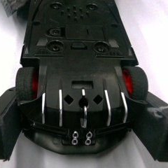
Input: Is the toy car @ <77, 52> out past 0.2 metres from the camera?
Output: no
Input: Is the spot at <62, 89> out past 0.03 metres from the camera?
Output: yes
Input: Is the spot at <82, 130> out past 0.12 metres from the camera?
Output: no
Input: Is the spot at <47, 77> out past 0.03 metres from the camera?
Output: yes
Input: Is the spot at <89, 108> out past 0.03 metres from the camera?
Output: yes
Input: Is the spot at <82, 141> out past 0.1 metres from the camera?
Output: no
